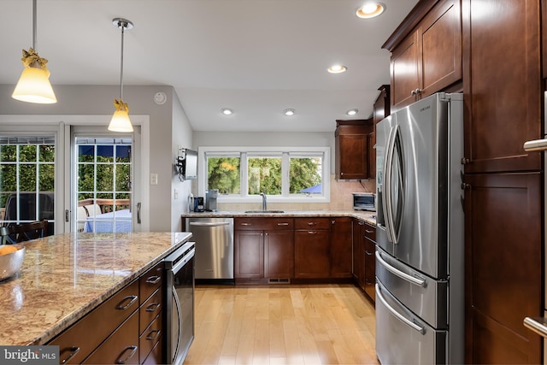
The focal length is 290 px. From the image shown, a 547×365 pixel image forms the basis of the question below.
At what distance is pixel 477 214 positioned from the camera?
4.42 feet

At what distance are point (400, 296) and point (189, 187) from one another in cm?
307

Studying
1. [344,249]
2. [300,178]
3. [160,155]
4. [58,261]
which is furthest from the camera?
[300,178]

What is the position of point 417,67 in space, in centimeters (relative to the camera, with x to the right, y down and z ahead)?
(93, -74, 190)

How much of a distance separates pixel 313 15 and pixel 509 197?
159 centimetres

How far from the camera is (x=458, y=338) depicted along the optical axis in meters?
1.43

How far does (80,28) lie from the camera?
2.17 metres

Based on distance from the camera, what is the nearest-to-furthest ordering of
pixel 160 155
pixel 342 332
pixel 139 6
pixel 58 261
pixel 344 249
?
pixel 58 261 < pixel 139 6 < pixel 342 332 < pixel 160 155 < pixel 344 249

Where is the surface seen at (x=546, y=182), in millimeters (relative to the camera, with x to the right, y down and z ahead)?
(917, 0, 985)

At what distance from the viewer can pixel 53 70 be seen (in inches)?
112

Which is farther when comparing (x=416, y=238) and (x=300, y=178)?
(x=300, y=178)

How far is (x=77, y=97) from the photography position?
3.16 metres

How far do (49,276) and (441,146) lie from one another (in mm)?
1838

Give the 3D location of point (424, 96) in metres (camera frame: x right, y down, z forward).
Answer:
(0.93, -0.53, 1.80)

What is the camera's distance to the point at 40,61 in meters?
1.39

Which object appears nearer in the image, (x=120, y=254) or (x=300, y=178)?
(x=120, y=254)

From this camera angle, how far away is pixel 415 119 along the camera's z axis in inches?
61.4

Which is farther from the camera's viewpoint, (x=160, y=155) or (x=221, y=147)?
(x=221, y=147)

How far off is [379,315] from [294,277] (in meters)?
1.75

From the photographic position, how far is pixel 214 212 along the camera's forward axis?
3.92 meters

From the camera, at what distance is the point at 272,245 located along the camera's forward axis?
3.74 m

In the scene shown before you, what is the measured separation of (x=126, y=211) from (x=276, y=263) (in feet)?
6.12

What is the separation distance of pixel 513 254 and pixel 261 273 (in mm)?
2938
